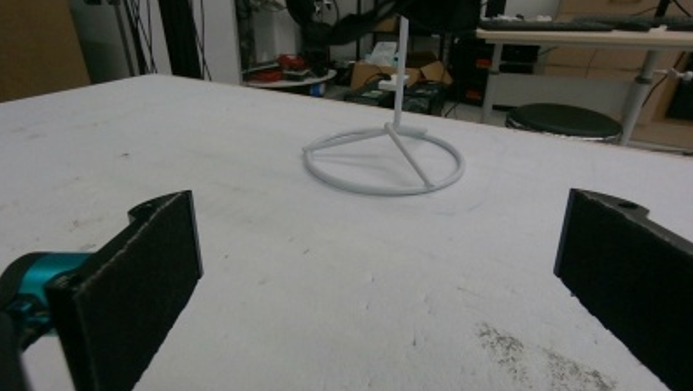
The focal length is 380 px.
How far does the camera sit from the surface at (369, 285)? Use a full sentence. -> The surface at (369, 285) appears at a camera distance of 7.6 in.
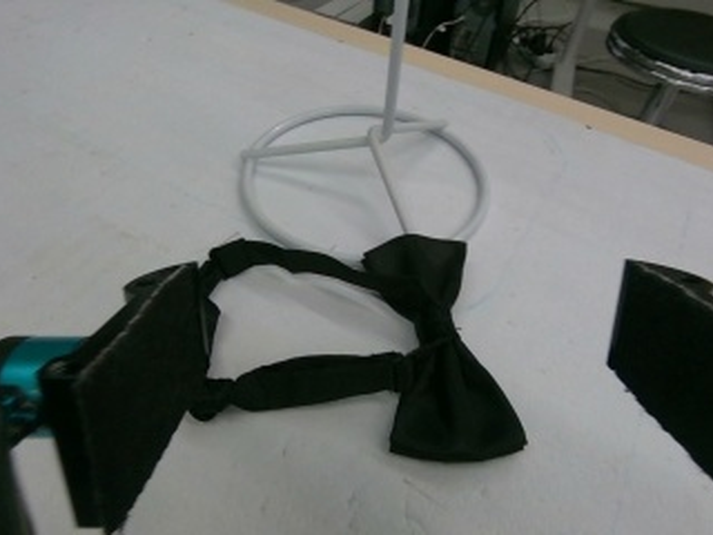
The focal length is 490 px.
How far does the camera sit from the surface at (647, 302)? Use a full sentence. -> The surface at (647, 302) appears at a camera distance of 3.5 in.
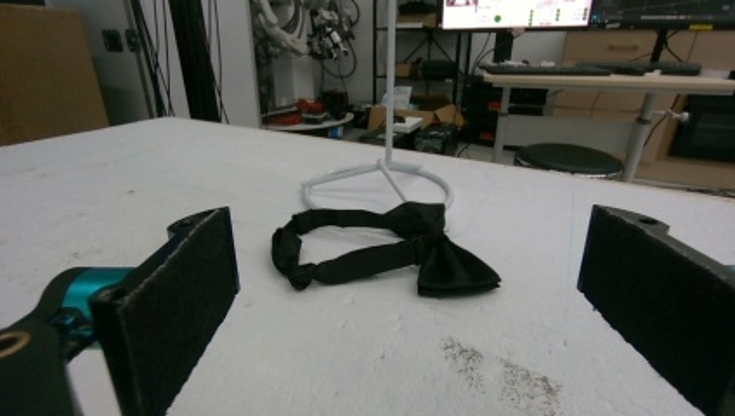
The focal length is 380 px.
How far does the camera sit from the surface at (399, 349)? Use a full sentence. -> The surface at (399, 349) appears at a camera distance of 6.9 in.
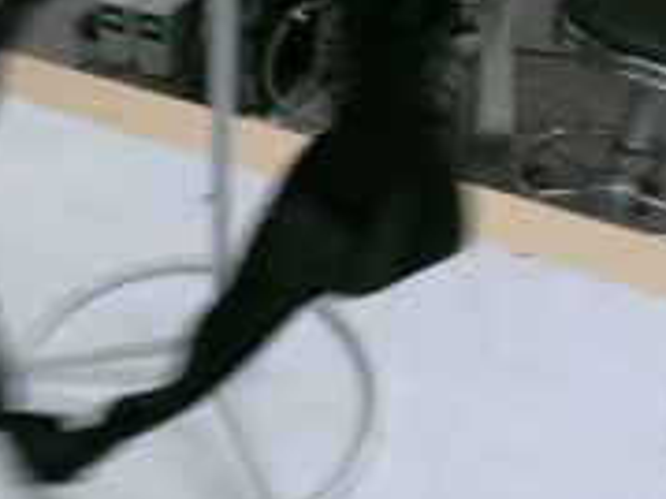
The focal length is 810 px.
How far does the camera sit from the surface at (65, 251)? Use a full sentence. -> The surface at (65, 251) appears at a camera distance of 13.4 in.
